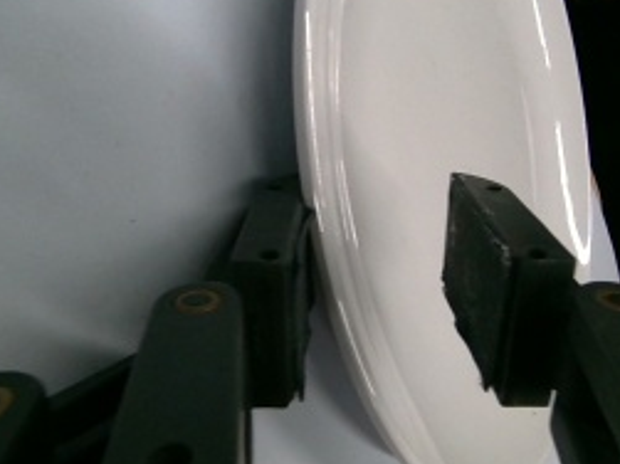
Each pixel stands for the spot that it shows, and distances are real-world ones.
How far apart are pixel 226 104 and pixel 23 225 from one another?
4.0 cm

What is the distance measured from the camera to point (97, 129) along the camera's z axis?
3.00 inches

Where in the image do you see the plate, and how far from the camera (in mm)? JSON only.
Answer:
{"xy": [440, 146], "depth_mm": 161}

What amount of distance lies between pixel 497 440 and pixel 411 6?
0.442 feet

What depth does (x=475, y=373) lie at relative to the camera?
17.1 centimetres

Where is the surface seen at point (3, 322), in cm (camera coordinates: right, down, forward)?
(-3.6, 1.1, 6.6)

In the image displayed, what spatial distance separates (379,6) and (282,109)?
0.050 metres

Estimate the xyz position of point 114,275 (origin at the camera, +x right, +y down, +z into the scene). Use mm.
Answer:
(-27, 6, 77)

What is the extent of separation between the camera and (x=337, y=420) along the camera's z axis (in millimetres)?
116

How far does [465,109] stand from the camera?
177 millimetres

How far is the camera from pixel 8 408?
0.175 feet

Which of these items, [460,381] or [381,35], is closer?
[381,35]

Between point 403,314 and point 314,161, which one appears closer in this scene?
point 314,161

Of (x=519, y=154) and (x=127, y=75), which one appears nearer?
(x=127, y=75)

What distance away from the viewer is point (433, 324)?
151mm

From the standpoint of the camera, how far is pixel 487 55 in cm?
19.6

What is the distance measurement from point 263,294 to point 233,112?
38 millimetres

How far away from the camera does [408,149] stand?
145mm
